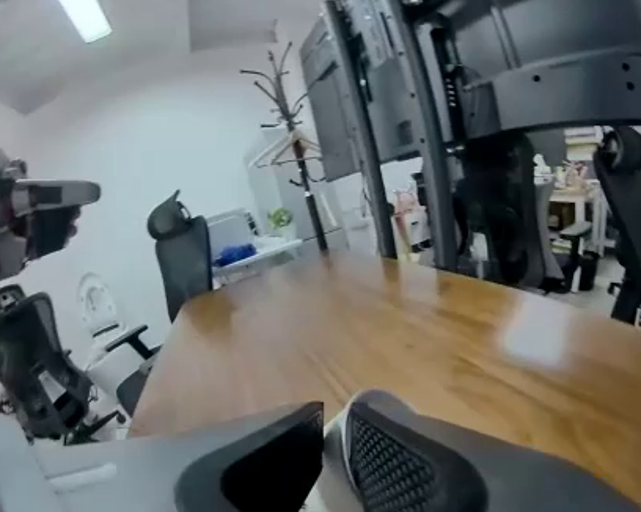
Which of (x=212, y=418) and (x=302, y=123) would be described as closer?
(x=212, y=418)

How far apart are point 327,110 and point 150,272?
6.330 feet

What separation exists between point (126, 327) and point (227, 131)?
1975 millimetres

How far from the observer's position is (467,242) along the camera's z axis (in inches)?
37.22

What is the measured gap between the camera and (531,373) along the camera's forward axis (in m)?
0.154

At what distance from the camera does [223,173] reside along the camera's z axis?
6.698 feet

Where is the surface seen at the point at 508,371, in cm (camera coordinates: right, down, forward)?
(18.0, 10.6, 16.8)

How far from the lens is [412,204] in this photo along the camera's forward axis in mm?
1748

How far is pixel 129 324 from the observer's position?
5.906ft

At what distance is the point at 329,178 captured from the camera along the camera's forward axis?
1.059m

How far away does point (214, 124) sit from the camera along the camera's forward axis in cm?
199.0

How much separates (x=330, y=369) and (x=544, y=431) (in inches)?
8.66

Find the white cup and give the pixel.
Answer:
[322,495]

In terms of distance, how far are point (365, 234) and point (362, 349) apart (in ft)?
7.073

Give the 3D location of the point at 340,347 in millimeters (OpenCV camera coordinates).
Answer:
(25, 120, 292)

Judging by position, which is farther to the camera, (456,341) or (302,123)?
(302,123)

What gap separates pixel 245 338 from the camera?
15.36 inches

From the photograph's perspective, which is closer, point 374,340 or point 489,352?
point 489,352
